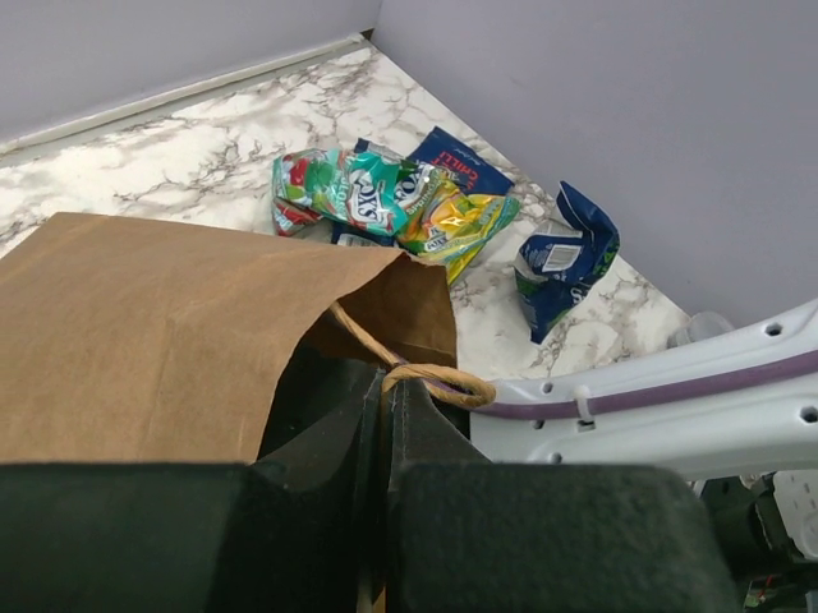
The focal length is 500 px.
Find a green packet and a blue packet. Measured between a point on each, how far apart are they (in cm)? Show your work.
Green packet: at (367, 190), depth ≈ 53.0 cm
Blue packet: at (564, 258), depth ≈ 49.2 cm
Offset across the image ≈ 21.1 cm
Depth offset = 53.0 - 49.2 = 3.8 cm
Total distance = √(offset across the image² + depth offset²) = √(21.1² + 3.8²) = 21.4 cm
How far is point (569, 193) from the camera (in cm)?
49.2
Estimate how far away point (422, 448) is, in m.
0.084
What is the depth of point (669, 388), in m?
0.199
